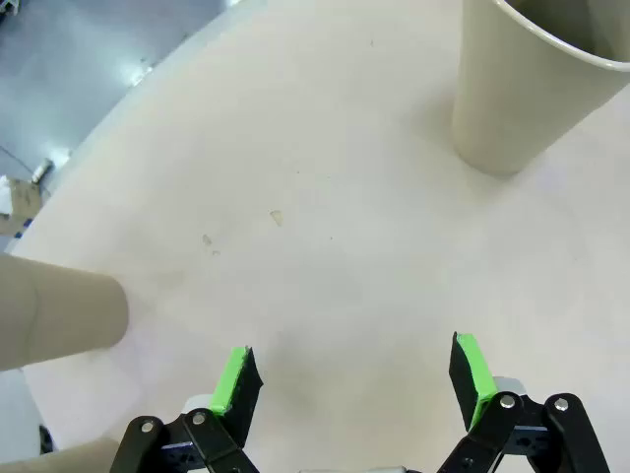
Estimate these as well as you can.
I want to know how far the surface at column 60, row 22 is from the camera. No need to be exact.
I'd estimate 185 cm.

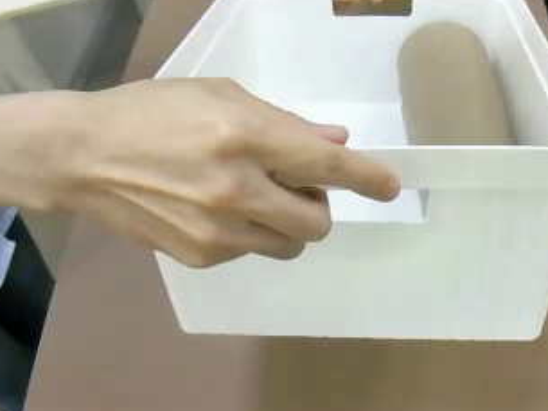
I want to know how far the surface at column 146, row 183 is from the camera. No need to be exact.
I'd estimate 26 cm.

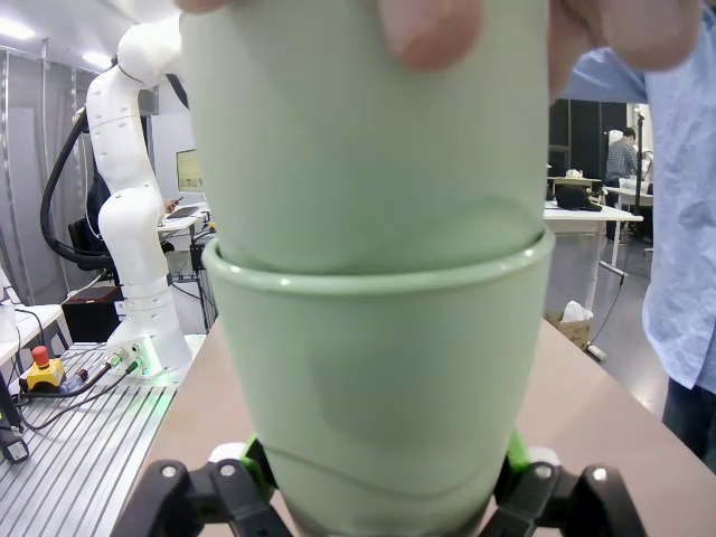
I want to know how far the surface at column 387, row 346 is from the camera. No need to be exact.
I'd estimate 7 cm.

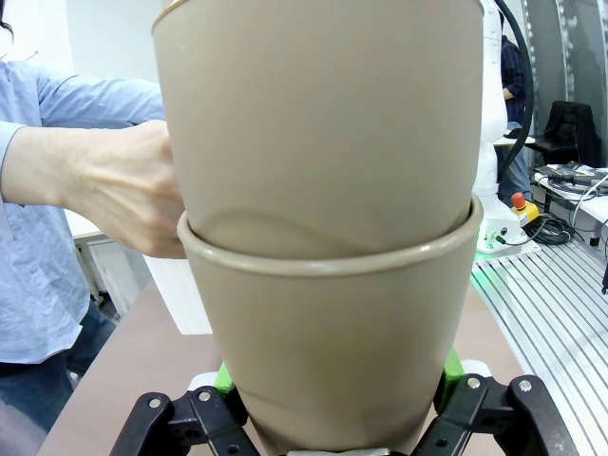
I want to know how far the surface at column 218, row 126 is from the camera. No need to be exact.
I'd estimate 6 cm.

